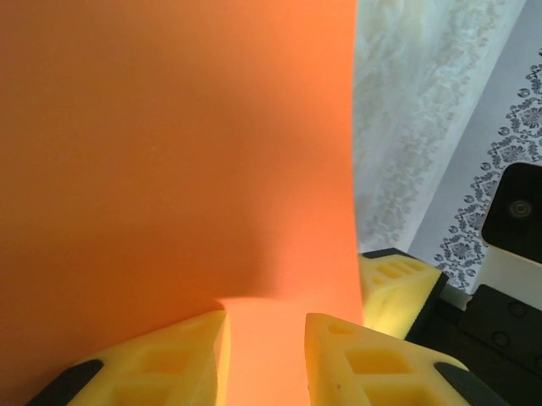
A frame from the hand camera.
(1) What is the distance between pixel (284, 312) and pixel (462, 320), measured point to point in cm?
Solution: approximately 9.0 cm
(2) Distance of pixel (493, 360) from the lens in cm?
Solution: approximately 13.6 cm
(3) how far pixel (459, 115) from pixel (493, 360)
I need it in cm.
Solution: approximately 31.6 cm
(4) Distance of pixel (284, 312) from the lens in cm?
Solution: approximately 10.9 cm
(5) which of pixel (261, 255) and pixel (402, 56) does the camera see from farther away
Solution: pixel (402, 56)
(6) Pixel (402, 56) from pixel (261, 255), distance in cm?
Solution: approximately 12.1 cm
